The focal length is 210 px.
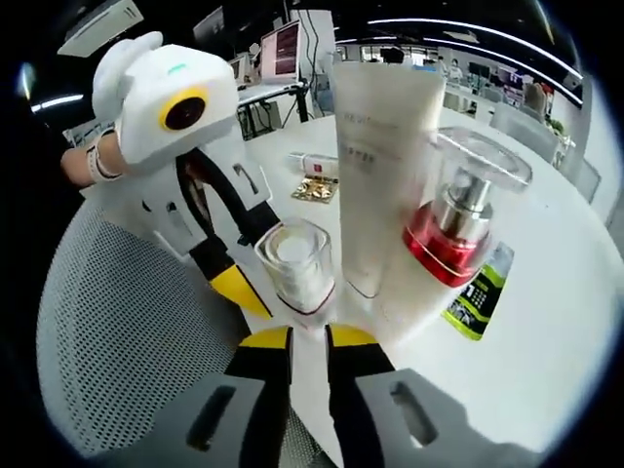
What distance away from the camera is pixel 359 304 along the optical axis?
0.602 feet

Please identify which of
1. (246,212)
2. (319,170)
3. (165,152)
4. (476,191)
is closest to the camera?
(476,191)

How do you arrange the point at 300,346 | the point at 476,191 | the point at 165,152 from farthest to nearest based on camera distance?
the point at 300,346 > the point at 165,152 > the point at 476,191

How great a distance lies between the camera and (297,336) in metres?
0.169

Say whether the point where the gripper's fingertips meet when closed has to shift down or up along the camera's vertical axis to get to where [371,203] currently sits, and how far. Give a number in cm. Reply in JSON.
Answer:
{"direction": "up", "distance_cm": 7.0}

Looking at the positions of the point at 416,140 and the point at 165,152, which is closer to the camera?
the point at 416,140

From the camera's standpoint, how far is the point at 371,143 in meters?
0.082

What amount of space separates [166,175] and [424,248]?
148mm

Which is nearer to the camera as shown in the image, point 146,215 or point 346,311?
point 146,215

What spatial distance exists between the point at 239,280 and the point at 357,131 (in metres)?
0.107

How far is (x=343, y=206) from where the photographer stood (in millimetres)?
124

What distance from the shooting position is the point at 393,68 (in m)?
0.054

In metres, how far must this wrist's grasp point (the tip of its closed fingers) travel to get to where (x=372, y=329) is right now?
0.065

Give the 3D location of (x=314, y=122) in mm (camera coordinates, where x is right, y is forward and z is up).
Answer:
(13, 589, 355)

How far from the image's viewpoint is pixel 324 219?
0.271 m

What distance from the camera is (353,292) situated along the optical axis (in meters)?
0.193

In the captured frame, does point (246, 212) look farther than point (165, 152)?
Yes

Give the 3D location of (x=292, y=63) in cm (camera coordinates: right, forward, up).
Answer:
(-5.4, 48.2, 53.4)

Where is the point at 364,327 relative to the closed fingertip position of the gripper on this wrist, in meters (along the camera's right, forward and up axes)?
(0.037, 0.040, -0.029)

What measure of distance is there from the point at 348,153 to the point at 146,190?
0.124m

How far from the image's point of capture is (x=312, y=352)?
6.19 inches

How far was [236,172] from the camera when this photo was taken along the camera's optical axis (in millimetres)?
130

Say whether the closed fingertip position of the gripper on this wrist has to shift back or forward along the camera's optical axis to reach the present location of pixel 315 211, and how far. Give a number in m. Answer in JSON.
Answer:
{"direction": "forward", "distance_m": 0.158}

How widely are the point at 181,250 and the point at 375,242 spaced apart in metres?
0.116

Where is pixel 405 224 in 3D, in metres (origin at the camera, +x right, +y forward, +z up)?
(0.042, 0.084, 0.004)

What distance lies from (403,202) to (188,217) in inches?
4.71

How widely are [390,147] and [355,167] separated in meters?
0.025
